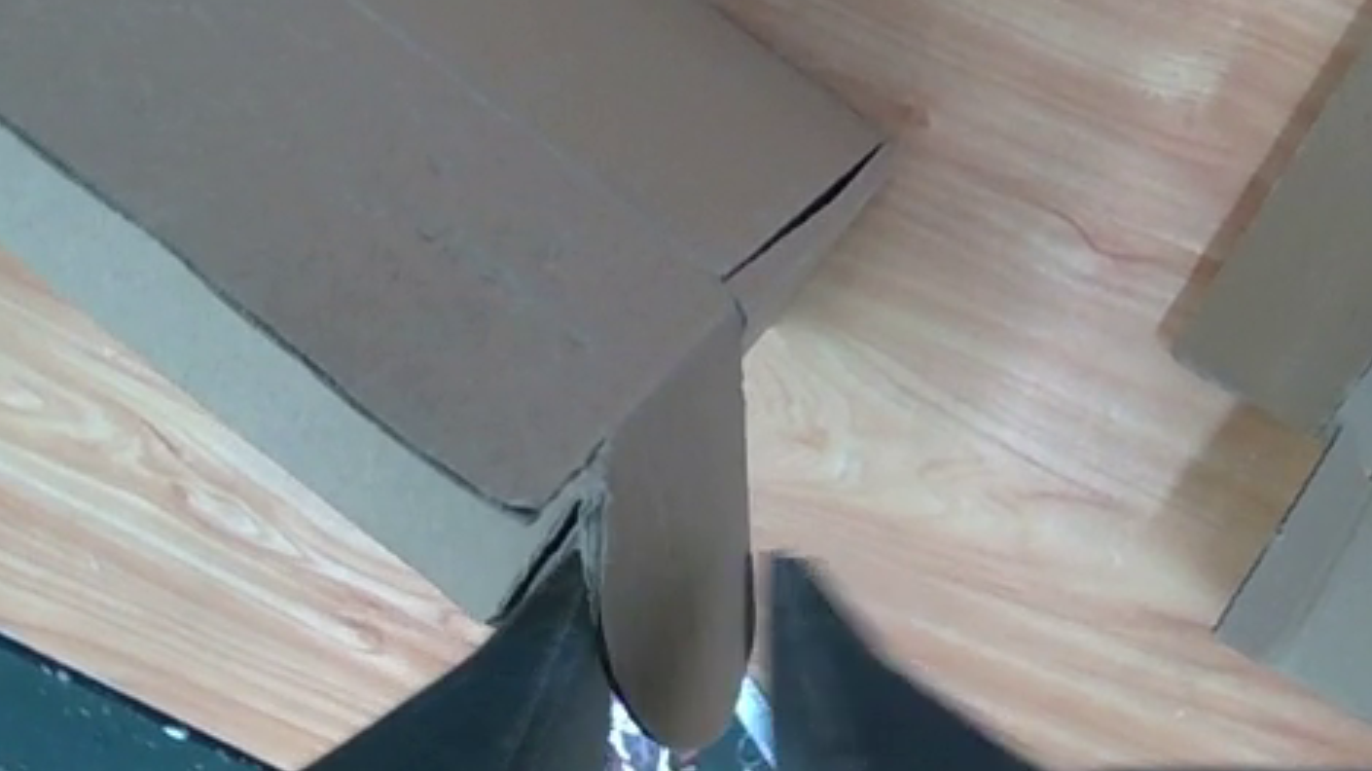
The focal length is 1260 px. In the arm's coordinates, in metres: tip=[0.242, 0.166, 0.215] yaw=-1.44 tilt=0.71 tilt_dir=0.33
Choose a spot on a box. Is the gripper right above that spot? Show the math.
Box: pixel (413, 173)
Where the gripper would land: (799, 365)
Gap right in the picture ≈ -0.027 m
Gap up in the picture ≈ 0.048 m
Picture right, in the arm's axes = (cos(yaw), sin(yaw)) = (cos(-1.44), sin(-1.44)) = (0.130, -0.991)
Picture up, in the arm's axes = (-sin(yaw), cos(yaw)) = (0.991, 0.130)
Move = gap right · picture right + gap up · picture up = -0.027 · (0.130, -0.991) + 0.048 · (0.991, 0.130) = (0.044, 0.033) m
New position = tip + move = (0.242, 0.166) + (0.044, 0.033) = (0.286, 0.199) m
Length of the move = √(0.044² + 0.033²) = 0.055 m
Lined up (within 0.02 m)? 0.055 ≥ 0.02, so no
